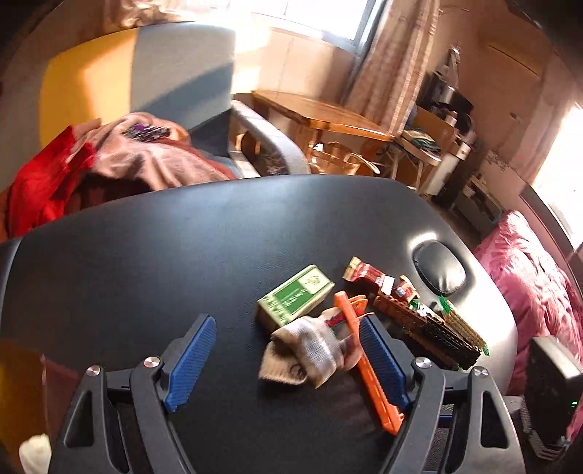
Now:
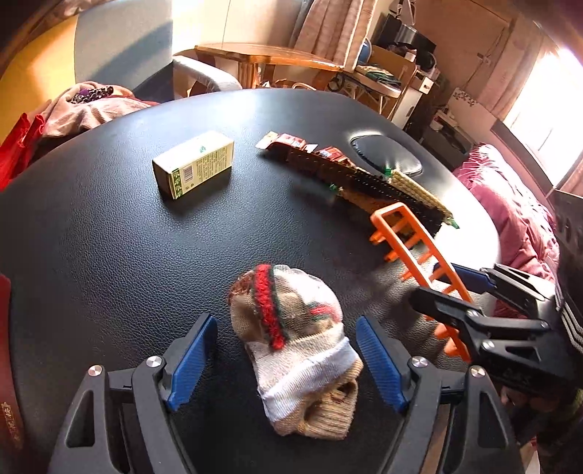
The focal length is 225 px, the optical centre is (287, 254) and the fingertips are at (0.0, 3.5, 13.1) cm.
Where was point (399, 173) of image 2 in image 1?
[452, 306]
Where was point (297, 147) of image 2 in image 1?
[380, 288]
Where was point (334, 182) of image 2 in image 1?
[405, 325]
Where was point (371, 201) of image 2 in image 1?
[430, 344]
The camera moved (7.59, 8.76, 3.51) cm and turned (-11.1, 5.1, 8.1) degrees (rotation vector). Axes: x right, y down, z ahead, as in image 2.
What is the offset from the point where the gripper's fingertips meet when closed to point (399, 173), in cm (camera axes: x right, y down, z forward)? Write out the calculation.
Match in image 1: (452, 306)
Lens distortion: too large to triangulate
Depth ≈ 21.4 cm
Right of the camera ≈ 12.4 cm
Down from the camera ≈ -9.0 cm
From the fingertips = (right, down, depth) − fingertips = (12.4, -9.0, 21.4) − (0.0, 3.5, 13.1) = (12.4, -12.5, 8.3) cm
Would closing now pinch that exact spot? no
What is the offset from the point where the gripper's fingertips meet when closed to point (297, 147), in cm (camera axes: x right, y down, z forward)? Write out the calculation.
Match in image 1: (380, 288)
Lens distortion: too large to triangulate
Depth ≈ 21.8 cm
Right of the camera ≈ 1.1 cm
Down from the camera ≈ -11.4 cm
From the fingertips = (right, down, depth) − fingertips = (1.1, -11.4, 21.8) − (0.0, 3.5, 13.1) = (1.1, -14.9, 8.7) cm
Would closing now pinch that exact spot? no
